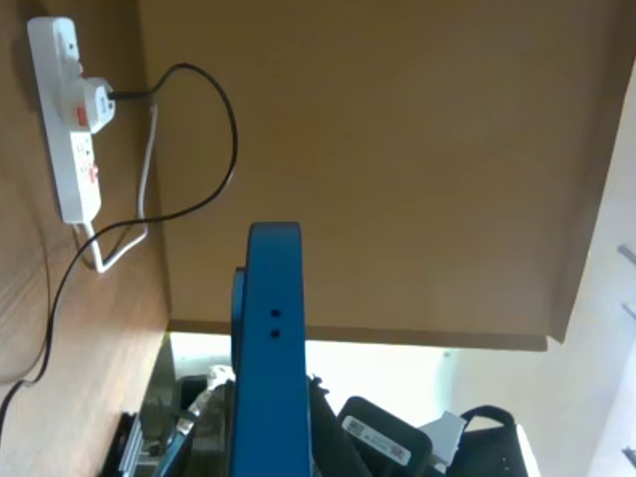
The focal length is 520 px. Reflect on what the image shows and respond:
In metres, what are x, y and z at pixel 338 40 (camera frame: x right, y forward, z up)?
(0.031, 0.841, 0.319)

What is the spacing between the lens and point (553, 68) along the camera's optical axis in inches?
33.89

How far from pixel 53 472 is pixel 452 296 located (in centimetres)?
76.2

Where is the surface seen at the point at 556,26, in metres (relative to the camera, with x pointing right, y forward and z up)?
(0.369, 0.834, 0.330)

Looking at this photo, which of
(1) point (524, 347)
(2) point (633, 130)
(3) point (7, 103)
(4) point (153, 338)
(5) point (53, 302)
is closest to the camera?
(3) point (7, 103)

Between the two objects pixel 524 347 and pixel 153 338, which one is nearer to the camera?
pixel 153 338

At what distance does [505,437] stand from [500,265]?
0.747m

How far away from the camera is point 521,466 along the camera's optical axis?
295mm

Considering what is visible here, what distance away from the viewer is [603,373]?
123.13 inches

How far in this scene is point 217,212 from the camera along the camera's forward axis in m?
0.972

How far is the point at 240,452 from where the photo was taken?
0.072 metres

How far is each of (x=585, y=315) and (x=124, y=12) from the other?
2.941 metres

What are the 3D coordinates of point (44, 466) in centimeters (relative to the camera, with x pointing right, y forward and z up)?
(-26.9, 49.1, -22.4)

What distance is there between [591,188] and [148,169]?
771mm

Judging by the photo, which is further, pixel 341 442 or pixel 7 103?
pixel 7 103

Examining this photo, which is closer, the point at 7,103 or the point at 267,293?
the point at 267,293

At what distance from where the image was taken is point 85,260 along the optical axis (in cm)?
59.6

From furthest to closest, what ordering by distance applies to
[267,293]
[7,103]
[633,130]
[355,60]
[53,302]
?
[633,130], [355,60], [53,302], [7,103], [267,293]

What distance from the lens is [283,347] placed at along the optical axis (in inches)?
3.51

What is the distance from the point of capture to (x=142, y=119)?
0.831m

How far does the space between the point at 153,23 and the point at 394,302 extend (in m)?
0.679

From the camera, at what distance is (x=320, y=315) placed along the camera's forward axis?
107.3cm

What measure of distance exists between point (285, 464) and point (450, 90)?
877 mm
